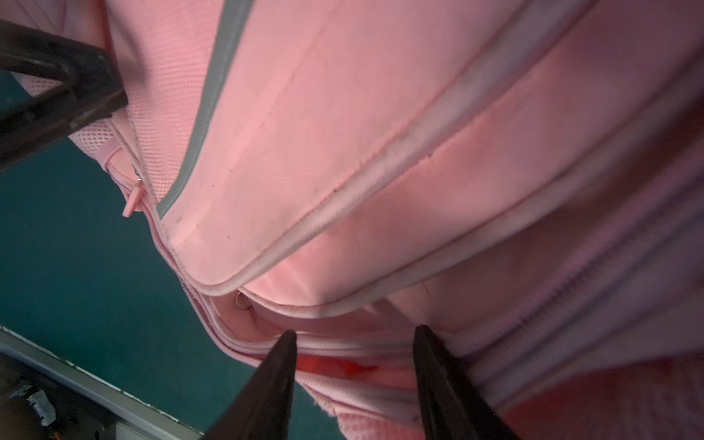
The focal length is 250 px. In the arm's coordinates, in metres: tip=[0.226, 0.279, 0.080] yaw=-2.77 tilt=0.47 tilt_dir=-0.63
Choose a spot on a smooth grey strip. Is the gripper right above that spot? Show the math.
Smooth grey strip: pixel (216, 69)
Spot straight below the gripper: (359, 336)
Offset right in the image: about -0.042 m
Offset up in the image: about 0.095 m
Image right, in the arm's axes = (cos(yaw), sin(yaw)) = (cos(-2.77), sin(-2.77)) = (-0.932, -0.363)
Image up, in the arm's axes = (-sin(yaw), cos(yaw)) = (0.363, -0.932)
Move = offset right * image right + offset up * image up = -0.042 * (-0.932, -0.363) + 0.095 * (0.363, -0.932) = (0.074, -0.073) m
New position = tip + move = (0.226, 0.279) + (0.074, -0.073) = (0.300, 0.206) m
Distance to move = sqrt(0.074^2 + (-0.073)^2) = 0.104 m
Lined up (within 0.02 m)? 0.104 >= 0.02, so no
